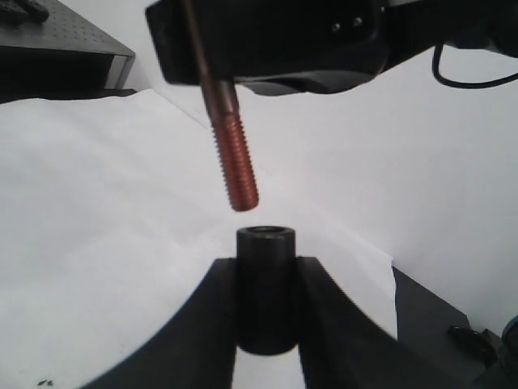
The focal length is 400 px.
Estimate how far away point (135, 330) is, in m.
0.34
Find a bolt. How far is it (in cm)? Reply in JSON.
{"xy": [235, 153], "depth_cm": 11.1}
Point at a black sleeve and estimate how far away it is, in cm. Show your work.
Position in the image: (266, 292)
Edges: (266, 226), (268, 355)
Size in the image = √((268 − 266)² + (355 − 226)²) = 129 px
Physical size ≈ 3.5 cm
Distance from the camera = focal length × physical size ÷ size in the image = 400 × 3.5 ÷ 129 = 10.9 cm
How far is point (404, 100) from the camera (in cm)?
67.8
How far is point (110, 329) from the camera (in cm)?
32.7
